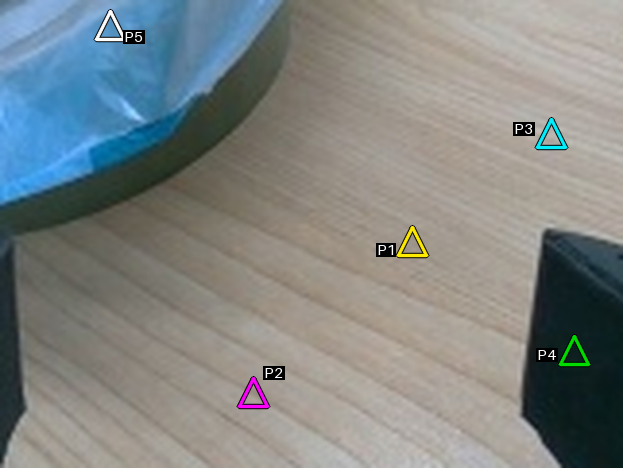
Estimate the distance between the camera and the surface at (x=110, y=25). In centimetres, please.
Its depth is about 18.7 cm.
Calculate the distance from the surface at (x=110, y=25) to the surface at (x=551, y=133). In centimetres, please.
The distance is about 11.3 cm.
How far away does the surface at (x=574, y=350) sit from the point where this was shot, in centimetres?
That's 9.8 cm.
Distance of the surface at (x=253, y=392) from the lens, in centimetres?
About 17.8 cm.
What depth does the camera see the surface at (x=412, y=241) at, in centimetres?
The depth is 20.2 cm.
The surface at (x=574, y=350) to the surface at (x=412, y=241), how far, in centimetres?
It comes to 10.5 cm.
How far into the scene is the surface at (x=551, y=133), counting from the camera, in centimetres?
I'd estimate 22.2 cm.
